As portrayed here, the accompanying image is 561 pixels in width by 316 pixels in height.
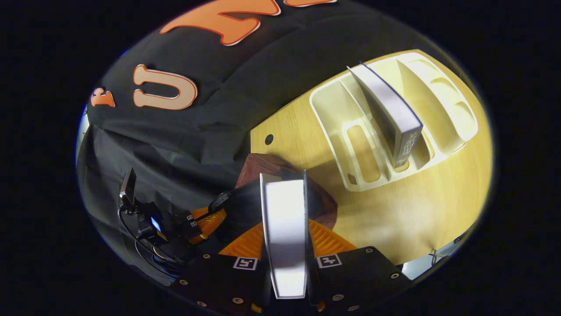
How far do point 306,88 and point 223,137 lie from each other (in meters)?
0.452

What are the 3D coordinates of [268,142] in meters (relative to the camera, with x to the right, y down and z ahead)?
(-0.059, -0.097, 0.630)

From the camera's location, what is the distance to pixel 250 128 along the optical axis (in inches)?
27.95

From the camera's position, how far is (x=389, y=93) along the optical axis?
121mm

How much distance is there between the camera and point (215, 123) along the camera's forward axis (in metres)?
0.593

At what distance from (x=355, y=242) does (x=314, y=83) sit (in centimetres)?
62.7

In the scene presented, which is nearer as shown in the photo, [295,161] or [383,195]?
[383,195]

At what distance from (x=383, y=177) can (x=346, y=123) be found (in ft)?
0.662

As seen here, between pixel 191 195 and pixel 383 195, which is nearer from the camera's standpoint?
pixel 383 195

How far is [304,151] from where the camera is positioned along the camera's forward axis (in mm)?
490

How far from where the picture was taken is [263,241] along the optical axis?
0.309 feet

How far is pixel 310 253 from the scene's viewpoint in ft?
0.242

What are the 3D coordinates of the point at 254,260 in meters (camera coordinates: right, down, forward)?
(-0.016, 0.065, 0.063)

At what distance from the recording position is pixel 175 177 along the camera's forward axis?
598mm

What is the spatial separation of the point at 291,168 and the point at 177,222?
409mm

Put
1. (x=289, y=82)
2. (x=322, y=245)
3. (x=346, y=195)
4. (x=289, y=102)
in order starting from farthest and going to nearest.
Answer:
(x=289, y=102), (x=289, y=82), (x=346, y=195), (x=322, y=245)

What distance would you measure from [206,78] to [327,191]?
21.22 inches

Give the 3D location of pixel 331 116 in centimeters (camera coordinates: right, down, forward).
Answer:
(12.6, -13.0, 33.2)

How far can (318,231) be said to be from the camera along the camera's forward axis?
0.100 metres

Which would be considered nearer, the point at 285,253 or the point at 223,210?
the point at 285,253

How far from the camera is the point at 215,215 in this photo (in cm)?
26.8

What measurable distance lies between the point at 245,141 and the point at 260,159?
0.316 m

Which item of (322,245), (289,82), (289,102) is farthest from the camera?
(289,102)
